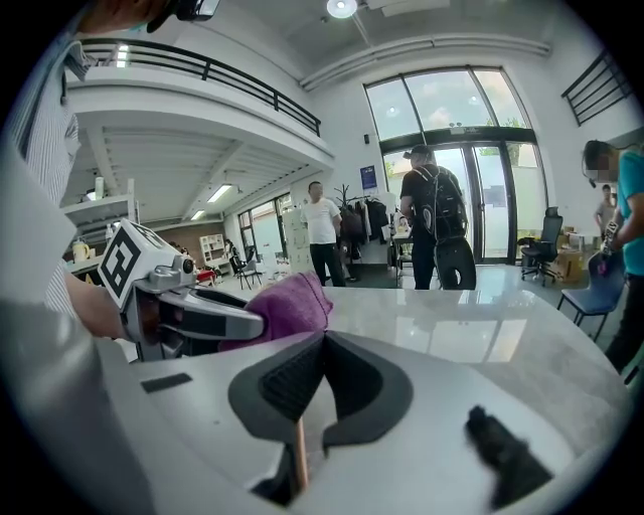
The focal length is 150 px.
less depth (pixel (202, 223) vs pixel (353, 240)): pixel (353, 240)
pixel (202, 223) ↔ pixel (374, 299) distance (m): 6.69
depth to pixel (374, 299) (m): 0.53
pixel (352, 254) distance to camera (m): 2.74
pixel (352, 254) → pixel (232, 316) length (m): 2.68
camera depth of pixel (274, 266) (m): 4.81
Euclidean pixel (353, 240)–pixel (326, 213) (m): 0.91
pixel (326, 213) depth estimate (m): 1.94
